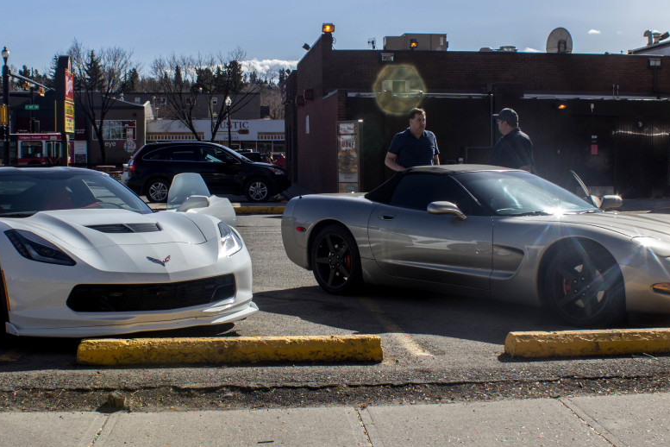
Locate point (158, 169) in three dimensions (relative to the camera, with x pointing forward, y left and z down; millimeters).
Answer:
(19627, 4466, -1365)

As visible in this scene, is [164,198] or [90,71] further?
[90,71]

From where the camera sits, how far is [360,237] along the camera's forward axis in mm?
6985

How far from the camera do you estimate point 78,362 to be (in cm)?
468

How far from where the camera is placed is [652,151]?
22270 mm

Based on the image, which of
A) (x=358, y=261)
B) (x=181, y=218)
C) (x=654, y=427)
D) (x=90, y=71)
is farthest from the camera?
(x=90, y=71)

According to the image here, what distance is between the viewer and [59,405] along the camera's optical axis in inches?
157

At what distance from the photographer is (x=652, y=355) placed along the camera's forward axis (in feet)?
15.8

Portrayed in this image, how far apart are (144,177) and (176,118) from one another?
46433 millimetres

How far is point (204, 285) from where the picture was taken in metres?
5.13

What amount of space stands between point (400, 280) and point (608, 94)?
23.1 meters

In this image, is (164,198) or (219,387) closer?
(219,387)

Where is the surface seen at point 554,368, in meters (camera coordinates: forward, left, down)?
(4.50, -1.25, 0.83)

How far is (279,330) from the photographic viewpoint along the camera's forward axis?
5.66 m

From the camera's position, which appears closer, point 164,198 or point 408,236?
point 408,236

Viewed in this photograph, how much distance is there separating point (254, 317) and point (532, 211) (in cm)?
238

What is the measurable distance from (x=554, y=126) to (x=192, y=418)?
20069 millimetres

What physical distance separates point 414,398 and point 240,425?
951mm

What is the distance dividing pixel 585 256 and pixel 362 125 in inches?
627

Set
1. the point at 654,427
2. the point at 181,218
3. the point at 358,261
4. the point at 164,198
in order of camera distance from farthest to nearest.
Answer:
the point at 164,198
the point at 358,261
the point at 181,218
the point at 654,427

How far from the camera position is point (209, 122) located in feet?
210

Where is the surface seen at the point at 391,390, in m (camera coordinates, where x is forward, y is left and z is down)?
(4.21, -0.30, 0.89)

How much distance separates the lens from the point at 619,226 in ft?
19.0
